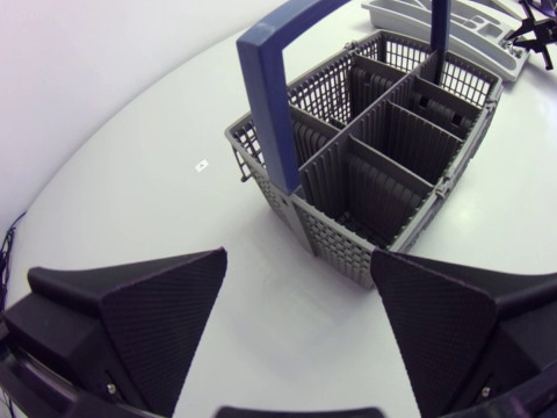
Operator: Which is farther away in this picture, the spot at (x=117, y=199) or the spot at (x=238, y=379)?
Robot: spot at (x=117, y=199)
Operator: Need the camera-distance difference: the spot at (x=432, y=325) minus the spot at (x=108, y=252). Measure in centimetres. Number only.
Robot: -26.0
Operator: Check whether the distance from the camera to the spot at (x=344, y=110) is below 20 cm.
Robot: nope
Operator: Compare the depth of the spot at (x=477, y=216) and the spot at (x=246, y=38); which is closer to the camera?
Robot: spot at (x=246, y=38)
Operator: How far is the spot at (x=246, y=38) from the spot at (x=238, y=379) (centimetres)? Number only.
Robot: 26.0
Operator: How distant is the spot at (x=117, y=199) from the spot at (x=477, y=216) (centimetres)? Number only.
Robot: 49.4
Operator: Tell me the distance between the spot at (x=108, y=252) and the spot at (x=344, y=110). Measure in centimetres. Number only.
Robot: 36.9
